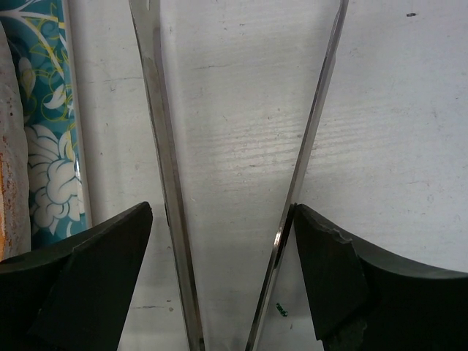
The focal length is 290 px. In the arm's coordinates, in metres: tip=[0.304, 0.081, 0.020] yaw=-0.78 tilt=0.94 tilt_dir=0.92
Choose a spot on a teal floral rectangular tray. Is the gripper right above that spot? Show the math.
Teal floral rectangular tray: at (36, 25)
Going straight down, the gripper lands at: (224, 210)
Error right in the picture ≈ -0.115 m
Error up in the picture ≈ 0.110 m
Picture right, in the arm's axes = (cos(yaw), sin(yaw)) = (cos(-0.78), sin(-0.78)) = (0.711, -0.703)
Picture up, in the arm's axes = (-sin(yaw), cos(yaw)) = (0.703, 0.711)
Move = error right * picture right + error up * picture up = -0.115 * (0.711, -0.703) + 0.110 * (0.703, 0.711) = (-0.004, 0.159) m
Target = tip + move = (0.304, 0.081) + (-0.004, 0.159) = (0.300, 0.240) m
Length of the move = sqrt((-0.004)^2 + 0.159^2) = 0.159 m
Lined up (within 0.02 m)? 0.159 >= 0.02, so no
